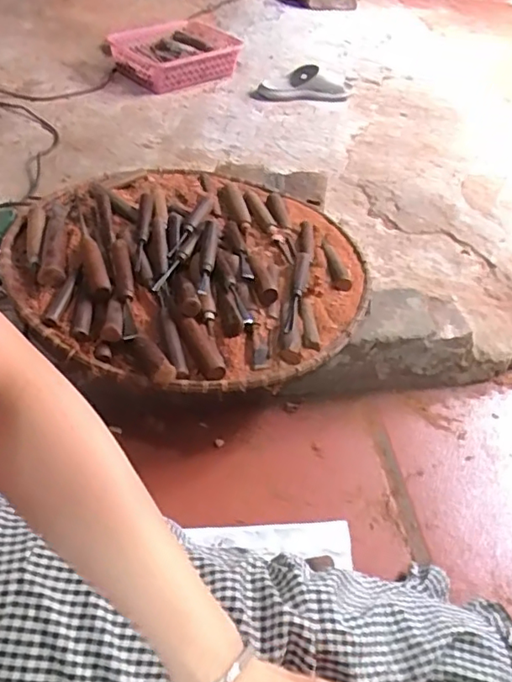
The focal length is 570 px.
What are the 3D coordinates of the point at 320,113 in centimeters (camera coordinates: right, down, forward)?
(15.9, -55.9, 137.2)

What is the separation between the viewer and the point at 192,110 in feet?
4.346

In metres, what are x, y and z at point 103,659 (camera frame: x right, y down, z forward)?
(-0.106, 0.221, 0.401)

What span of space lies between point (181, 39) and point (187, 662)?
1.482 m

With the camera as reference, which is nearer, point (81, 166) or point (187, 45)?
point (81, 166)

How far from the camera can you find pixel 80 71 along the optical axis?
1.371m

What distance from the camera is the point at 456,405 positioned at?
835mm

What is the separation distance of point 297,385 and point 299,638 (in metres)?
0.392

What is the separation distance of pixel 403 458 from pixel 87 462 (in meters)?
0.529

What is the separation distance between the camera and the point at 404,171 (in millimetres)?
1275

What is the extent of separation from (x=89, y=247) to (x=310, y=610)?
53.7cm

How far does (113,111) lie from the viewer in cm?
124.8

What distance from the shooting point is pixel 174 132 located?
47.41 inches

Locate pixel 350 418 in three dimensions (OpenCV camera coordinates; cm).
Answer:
(13.1, 10.7, 80.2)

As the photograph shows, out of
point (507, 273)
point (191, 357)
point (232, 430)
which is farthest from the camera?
point (507, 273)

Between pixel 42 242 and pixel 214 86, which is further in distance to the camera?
pixel 214 86

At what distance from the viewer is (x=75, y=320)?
0.682m

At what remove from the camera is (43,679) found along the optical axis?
0.387 meters

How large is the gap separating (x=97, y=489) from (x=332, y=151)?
1.103 meters

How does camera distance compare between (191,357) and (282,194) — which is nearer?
(191,357)

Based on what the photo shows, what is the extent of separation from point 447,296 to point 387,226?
27.3cm

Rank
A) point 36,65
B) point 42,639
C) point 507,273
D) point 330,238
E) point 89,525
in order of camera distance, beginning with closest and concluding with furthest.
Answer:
point 89,525 < point 42,639 < point 330,238 < point 507,273 < point 36,65

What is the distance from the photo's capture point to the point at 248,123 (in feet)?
4.257
